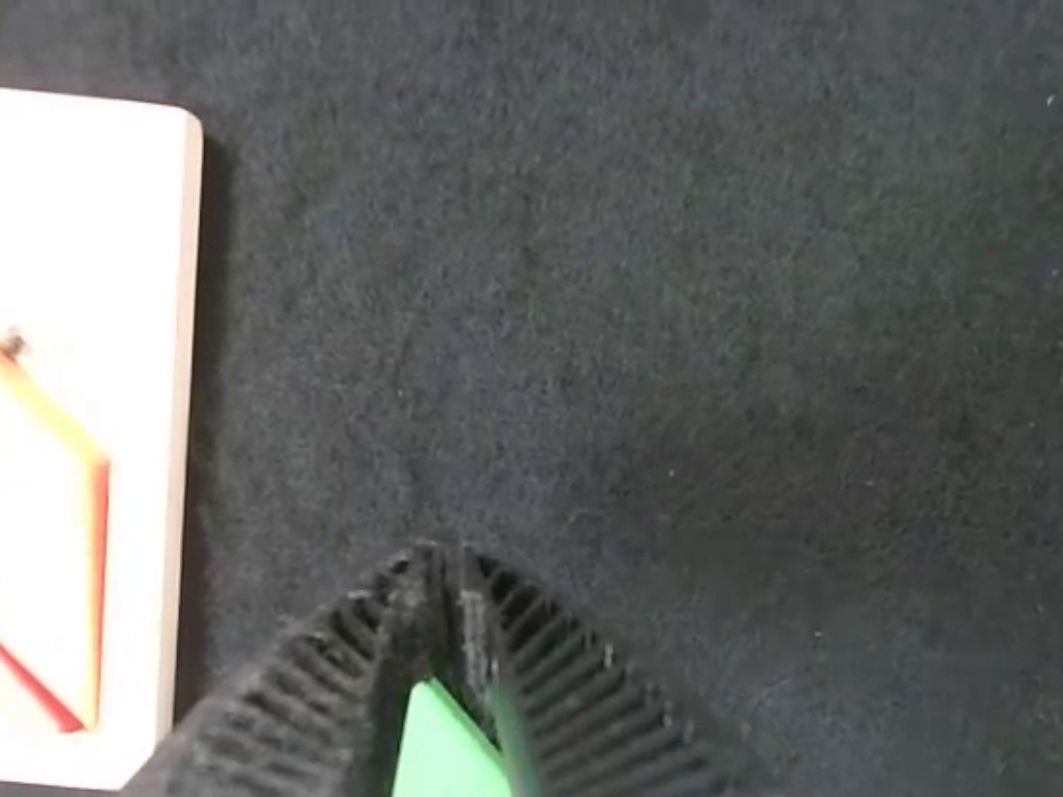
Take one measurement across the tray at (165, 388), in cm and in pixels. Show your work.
True size ~ 12.2 cm
Edge pixels: (24, 781), (52, 94)
Size in pixels = sqrt((52 - 24)**2 + (781 - 94)**2) = 688 px
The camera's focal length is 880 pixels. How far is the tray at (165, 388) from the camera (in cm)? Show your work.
Depth = focal length * true size / size in pixels = 880 * 12.2 / 688 = 15.6 cm
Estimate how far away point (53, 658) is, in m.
0.16
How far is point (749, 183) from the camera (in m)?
0.16
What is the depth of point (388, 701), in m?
0.10
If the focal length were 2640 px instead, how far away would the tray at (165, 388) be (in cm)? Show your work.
Depth = focal length * true size / size in pixels = 2640 * 12.2 / 688 = 46.8 cm
